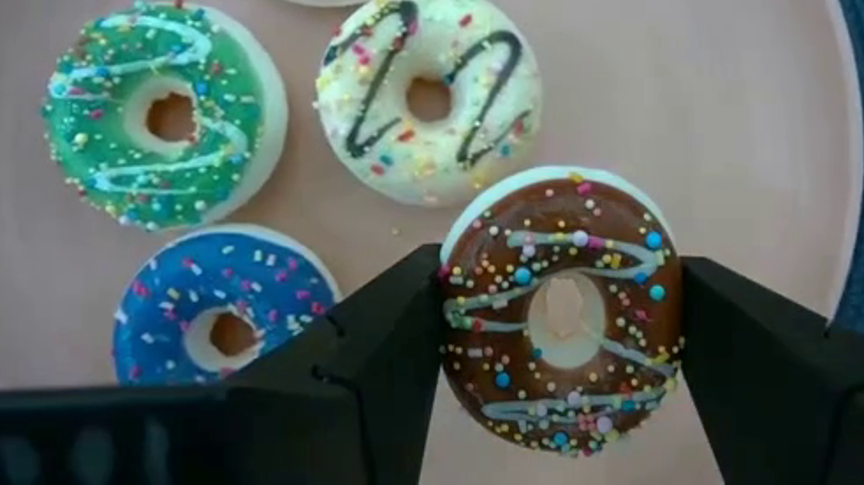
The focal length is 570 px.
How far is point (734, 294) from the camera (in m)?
0.084
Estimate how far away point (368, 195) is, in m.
0.136
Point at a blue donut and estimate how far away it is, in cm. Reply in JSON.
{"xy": [222, 308], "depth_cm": 12.0}
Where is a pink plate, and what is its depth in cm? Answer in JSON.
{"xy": [718, 64], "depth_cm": 13.9}
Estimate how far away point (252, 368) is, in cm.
6.0
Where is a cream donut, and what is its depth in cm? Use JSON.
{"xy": [432, 94], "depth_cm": 12.8}
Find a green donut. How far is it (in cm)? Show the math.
Position in the image: (164, 115)
Edges: (81, 30), (249, 198)
Apparent size = √((249 − 81)² + (198 − 30)²) = 238 px
Physical size ≈ 4.7 cm
Depth = focal length × physical size / apparent size = 570 × 4.7 / 238 = 11.3 cm
